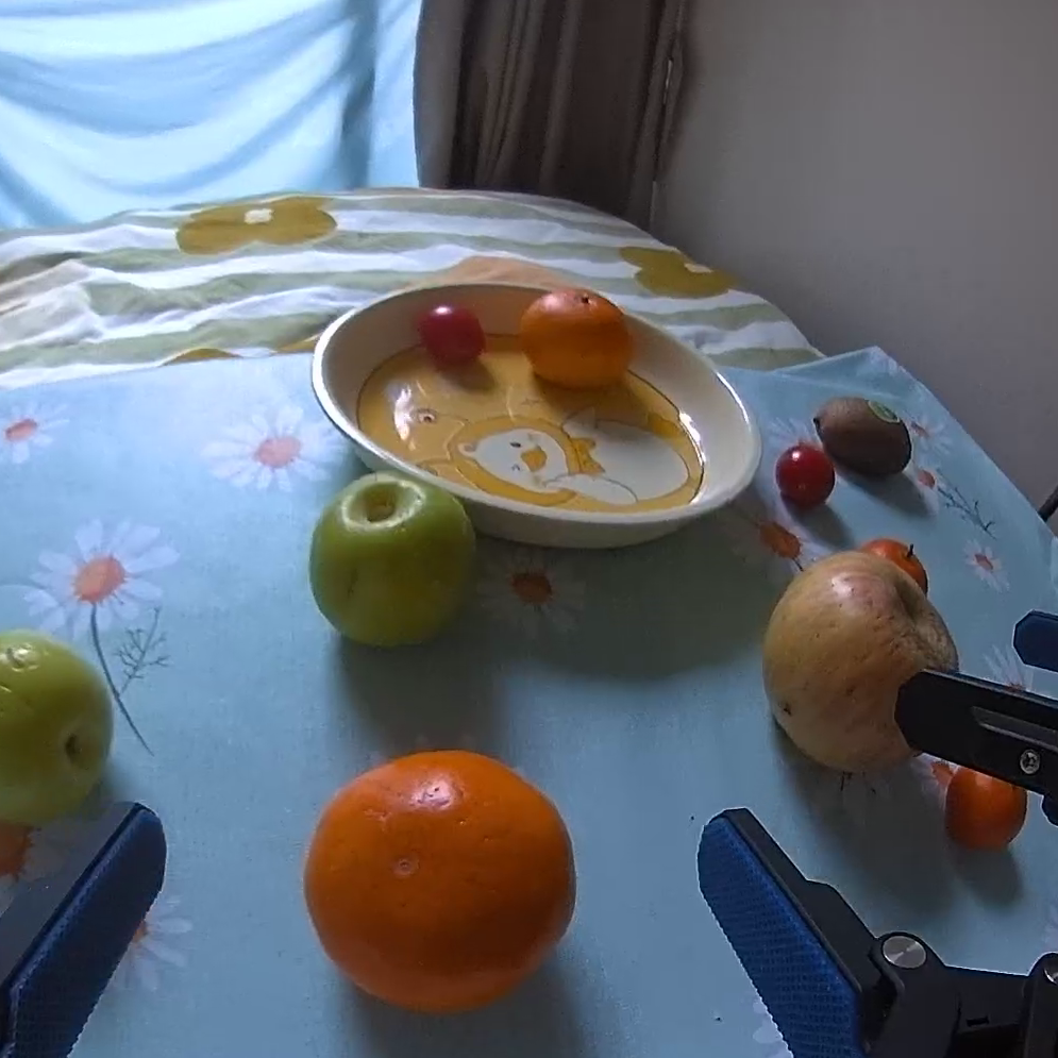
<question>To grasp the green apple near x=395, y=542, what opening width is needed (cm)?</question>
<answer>4.7 cm</answer>
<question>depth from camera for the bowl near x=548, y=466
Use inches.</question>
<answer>10.7 in</answer>
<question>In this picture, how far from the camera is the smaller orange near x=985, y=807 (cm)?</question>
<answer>16.2 cm</answer>
